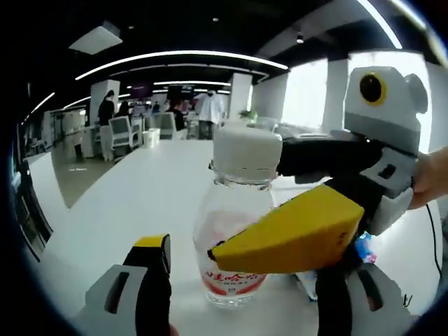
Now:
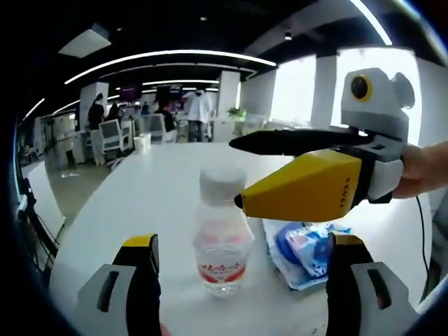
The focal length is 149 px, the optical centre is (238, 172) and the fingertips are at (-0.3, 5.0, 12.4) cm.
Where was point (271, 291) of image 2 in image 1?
[288, 302]
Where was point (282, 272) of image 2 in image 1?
[301, 280]
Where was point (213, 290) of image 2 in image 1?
[219, 301]
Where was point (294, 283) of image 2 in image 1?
[314, 293]
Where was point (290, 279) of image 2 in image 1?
[310, 289]
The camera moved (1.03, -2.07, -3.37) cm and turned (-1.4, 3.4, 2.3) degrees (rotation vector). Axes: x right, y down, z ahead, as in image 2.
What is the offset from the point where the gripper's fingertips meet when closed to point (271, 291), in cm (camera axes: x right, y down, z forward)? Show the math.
In image 1: (288, 302)
Lens distortion: too large to triangulate
Depth ≈ 16.2 cm
Right of the camera ≈ 4.8 cm
Down from the camera ≈ 17.4 cm
From the fingertips = (right, down, depth) − fingertips = (4.8, 17.4, 16.2) − (-0.3, 5.0, 12.4) = (5.1, 12.4, 3.8) cm
Between the fingers? no
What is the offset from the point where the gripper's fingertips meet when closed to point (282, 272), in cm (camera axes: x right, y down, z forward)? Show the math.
In image 1: (301, 280)
Lens distortion: too large to triangulate
Depth ≈ 17.9 cm
Right of the camera ≈ 6.5 cm
Down from the camera ≈ 14.9 cm
From the fingertips = (right, down, depth) − fingertips = (6.5, 14.9, 17.9) − (-0.3, 5.0, 12.4) = (6.8, 9.9, 5.5) cm
Between the fingers? no
